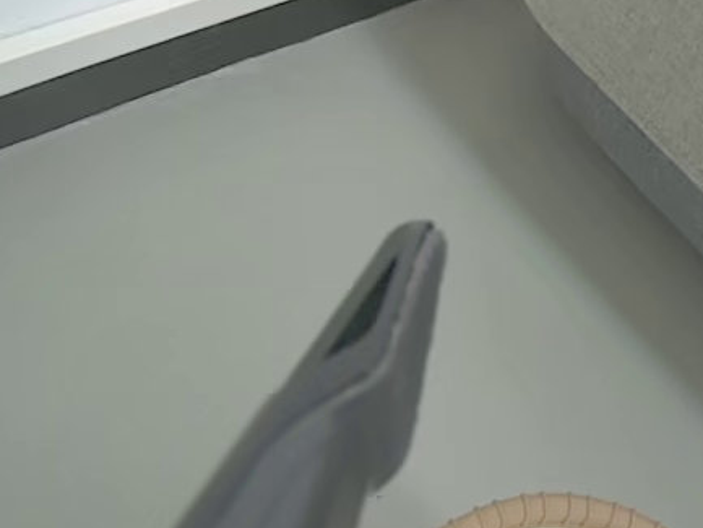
What's the depth to the point at (x=369, y=129)? Answer in mm. Number only.
531
Compare the depth of the point at (x=403, y=163) and the point at (x=651, y=168). Which is farther?
point at (x=403, y=163)
Distance of the point at (x=314, y=44) from the lens? Answer in mm. Number only.
564
the camera and the point at (x=450, y=98) less than 300 mm apart?
no
At what distance from the camera does the point at (x=85, y=116) appear? Answer in mm. Number only.
519
Give me the direct distance from the point at (x=155, y=471) to the point at (x=314, y=44). Answer in mm. Number only.
293
